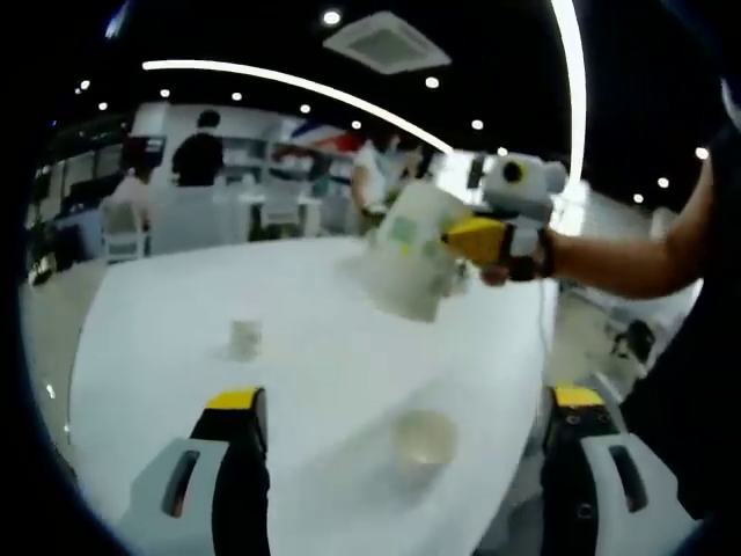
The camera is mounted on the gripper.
The pale paper cup near x=408, y=263 has a depth from the camera of 15.3 cm.
For the pale paper cup near x=408, y=263, the width is 5.7 cm.
The longest side of the pale paper cup near x=408, y=263 is approximately 8.5 cm.
